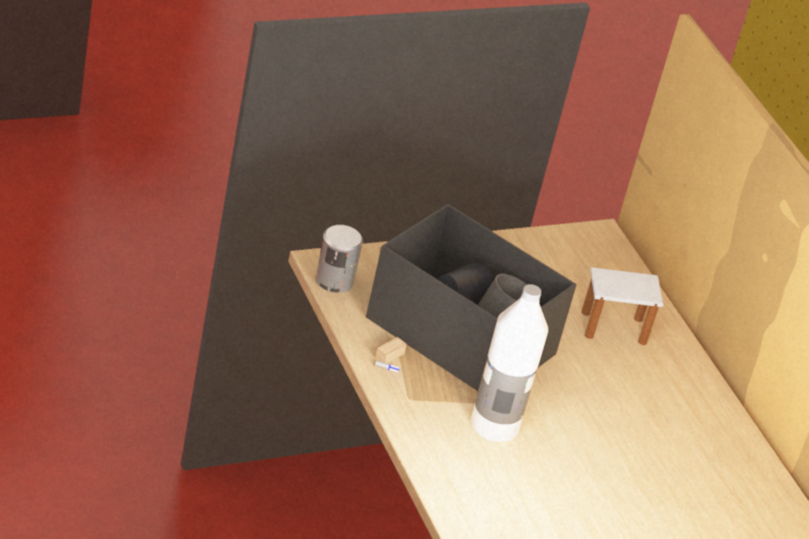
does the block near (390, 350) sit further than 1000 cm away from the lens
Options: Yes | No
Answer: No
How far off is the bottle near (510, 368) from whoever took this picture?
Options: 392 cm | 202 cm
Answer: 392 cm
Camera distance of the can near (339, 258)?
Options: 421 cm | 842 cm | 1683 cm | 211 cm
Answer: 421 cm
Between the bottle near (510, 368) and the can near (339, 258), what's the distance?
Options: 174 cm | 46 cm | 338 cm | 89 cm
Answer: 46 cm
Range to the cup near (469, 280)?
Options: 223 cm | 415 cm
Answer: 415 cm
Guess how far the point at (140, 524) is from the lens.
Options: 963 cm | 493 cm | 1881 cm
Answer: 493 cm
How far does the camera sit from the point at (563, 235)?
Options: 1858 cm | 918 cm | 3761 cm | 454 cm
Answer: 454 cm
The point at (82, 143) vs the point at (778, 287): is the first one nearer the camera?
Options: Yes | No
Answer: No
